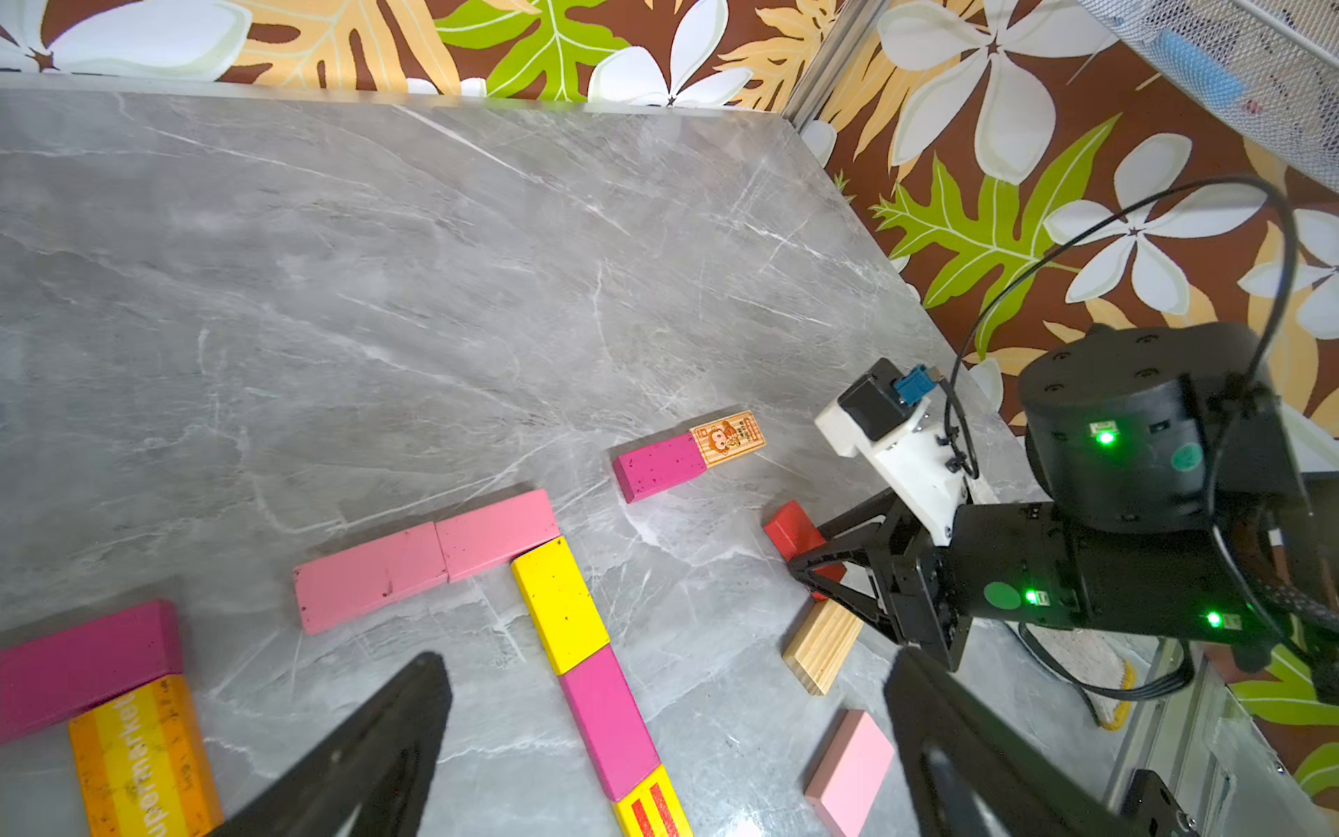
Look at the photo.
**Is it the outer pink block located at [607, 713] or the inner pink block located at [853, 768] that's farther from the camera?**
the inner pink block

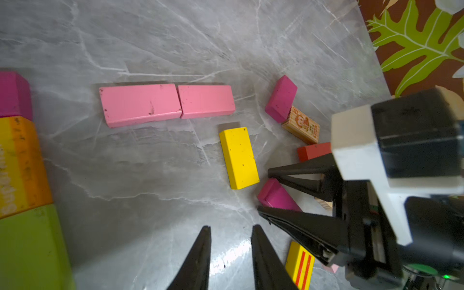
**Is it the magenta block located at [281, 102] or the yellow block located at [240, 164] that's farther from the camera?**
the magenta block

